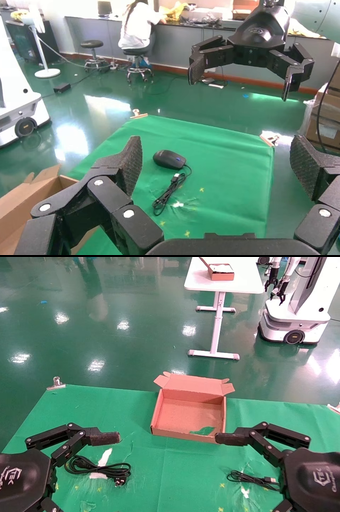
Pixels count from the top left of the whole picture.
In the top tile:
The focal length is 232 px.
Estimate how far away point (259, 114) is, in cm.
255.3
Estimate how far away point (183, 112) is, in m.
2.60
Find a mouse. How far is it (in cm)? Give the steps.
Location: (168, 158)
Edge pixels: (154, 155), (185, 164)
Apparent span = √((185 - 154)² + (164 - 155)²) = 32 px
True span ≈ 10.8 cm
Depth = focal length · true span / apparent span = 232 · 10.8 / 32 = 78.3 cm
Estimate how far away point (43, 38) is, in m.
3.76
